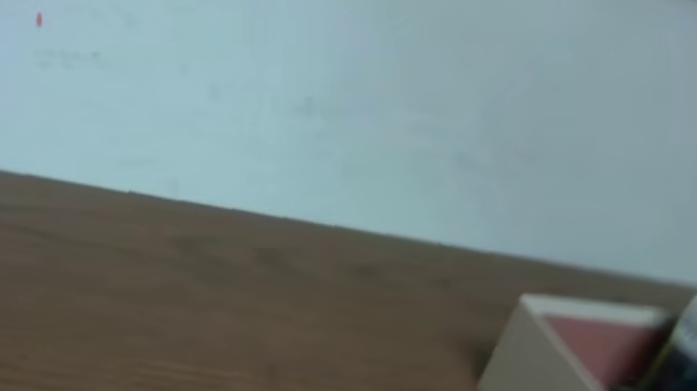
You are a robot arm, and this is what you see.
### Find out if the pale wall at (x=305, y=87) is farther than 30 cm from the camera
yes

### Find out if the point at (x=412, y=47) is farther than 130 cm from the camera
no

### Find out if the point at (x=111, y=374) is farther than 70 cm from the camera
no

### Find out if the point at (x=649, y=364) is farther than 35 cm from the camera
yes

